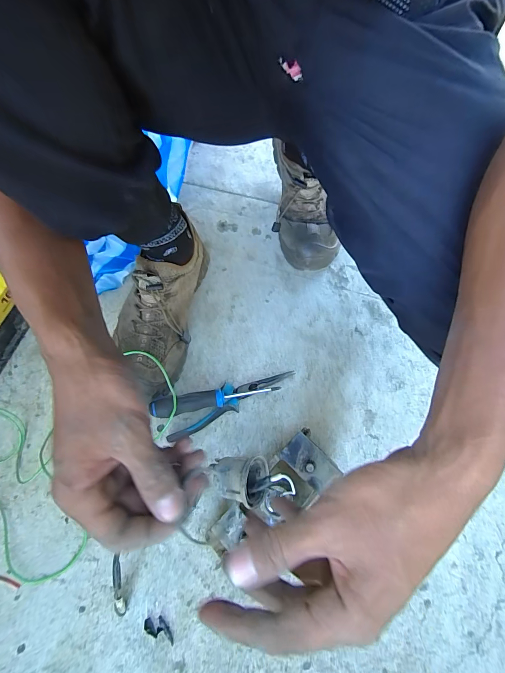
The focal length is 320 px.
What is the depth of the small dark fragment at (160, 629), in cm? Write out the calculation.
Edge pixels: (144, 630), (171, 630)
Real size ≈ 3.0 cm
Size in pixels = 171 - 144 = 27 px
Depth = focal length * real size / size in pixels = 320 * 3.0 / 27 = 35.6 cm
